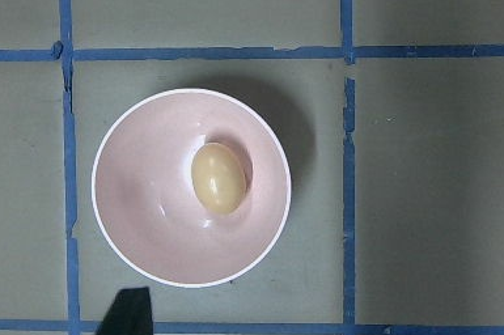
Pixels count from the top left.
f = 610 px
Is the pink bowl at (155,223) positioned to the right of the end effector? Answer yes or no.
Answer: no
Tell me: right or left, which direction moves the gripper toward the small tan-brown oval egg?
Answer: left
